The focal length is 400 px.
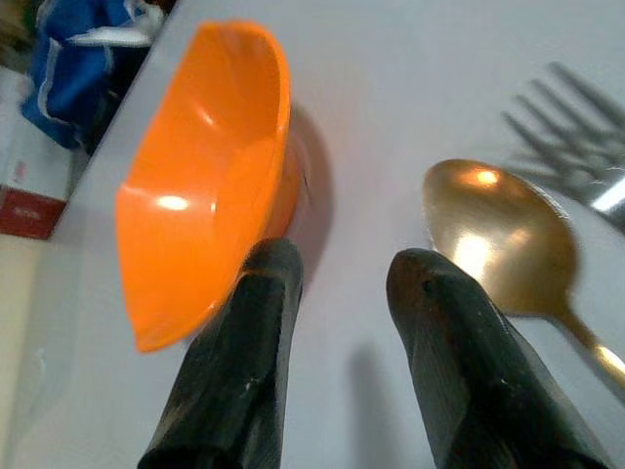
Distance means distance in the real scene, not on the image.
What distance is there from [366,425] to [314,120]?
0.495 feet

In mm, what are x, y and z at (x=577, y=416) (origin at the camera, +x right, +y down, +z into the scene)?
(39, 27, 58)

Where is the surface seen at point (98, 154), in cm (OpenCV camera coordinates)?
(-34.2, -12.0, 63.1)

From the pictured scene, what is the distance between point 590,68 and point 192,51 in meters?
0.216

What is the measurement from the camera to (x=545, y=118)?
0.122 meters

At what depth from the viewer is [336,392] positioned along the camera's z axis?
0.162m

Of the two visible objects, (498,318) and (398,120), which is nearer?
(498,318)

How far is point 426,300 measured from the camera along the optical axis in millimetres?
76

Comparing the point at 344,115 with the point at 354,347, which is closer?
the point at 354,347

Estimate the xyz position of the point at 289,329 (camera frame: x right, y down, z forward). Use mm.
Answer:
(-4, 18, 72)

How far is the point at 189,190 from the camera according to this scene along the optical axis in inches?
11.61

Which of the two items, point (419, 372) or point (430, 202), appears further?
point (430, 202)

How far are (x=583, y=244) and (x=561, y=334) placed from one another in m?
0.025

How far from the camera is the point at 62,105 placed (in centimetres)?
63.3

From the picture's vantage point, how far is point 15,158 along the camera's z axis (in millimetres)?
770

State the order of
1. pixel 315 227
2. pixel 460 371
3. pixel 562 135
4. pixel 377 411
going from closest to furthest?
pixel 460 371 < pixel 562 135 < pixel 377 411 < pixel 315 227

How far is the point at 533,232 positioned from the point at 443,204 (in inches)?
1.13

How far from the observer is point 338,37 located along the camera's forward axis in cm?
21.9

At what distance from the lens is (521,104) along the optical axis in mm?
128

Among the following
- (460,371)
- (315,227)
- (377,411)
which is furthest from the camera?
(315,227)

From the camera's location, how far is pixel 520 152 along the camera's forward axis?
125mm

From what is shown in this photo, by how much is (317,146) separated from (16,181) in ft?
2.566

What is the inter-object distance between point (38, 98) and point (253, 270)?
72.5 cm
